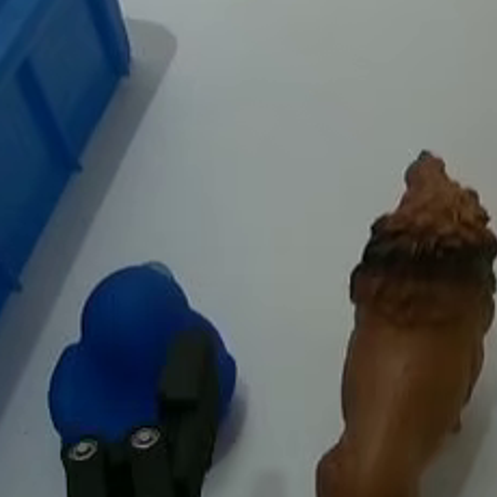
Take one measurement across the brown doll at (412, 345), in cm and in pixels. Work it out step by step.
True size ≈ 3.1 cm
Edges: (351, 334), (483, 358)
Apparent size = √((483 − 351)² + (358 − 334)²) = 134 px
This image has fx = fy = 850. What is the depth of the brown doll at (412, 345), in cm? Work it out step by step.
Depth = focal length × true size / apparent size = 850 × 3.1 / 134 = 19.7 cm
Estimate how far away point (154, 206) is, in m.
0.28
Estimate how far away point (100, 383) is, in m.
0.21
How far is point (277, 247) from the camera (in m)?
0.27
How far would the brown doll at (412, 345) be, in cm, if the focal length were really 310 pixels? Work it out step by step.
Depth = focal length × true size / apparent size = 310 × 3.1 / 134 = 7.2 cm
